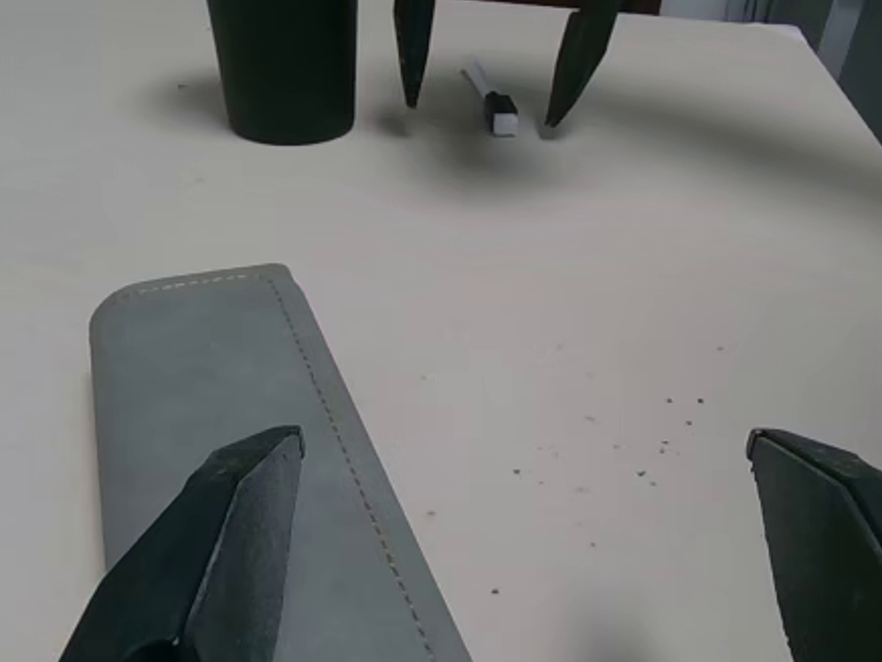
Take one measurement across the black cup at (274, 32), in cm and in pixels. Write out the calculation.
Actual span ≈ 6.1 cm
Edges: (215, 32), (355, 32)
Apparent span = 355 - 215 = 140 px
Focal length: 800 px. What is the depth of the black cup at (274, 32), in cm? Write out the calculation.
Depth = focal length * actual span / apparent span = 800 * 6.1 / 140 = 34.9 cm
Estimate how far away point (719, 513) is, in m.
0.193
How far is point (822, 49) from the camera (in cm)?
130.3
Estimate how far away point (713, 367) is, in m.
0.242
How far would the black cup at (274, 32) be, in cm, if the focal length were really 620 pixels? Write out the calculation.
Depth = focal length * actual span / apparent span = 620 * 6.1 / 140 = 27.0 cm
